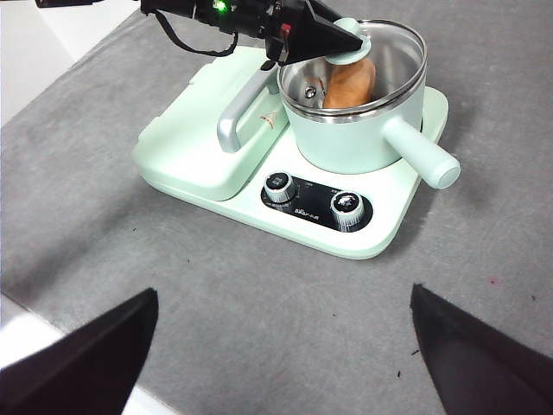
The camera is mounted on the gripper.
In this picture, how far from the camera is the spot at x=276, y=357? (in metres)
around 0.399 m
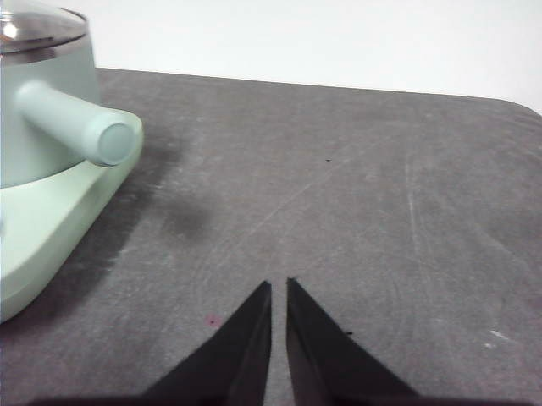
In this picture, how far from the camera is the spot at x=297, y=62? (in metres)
around 0.671 m
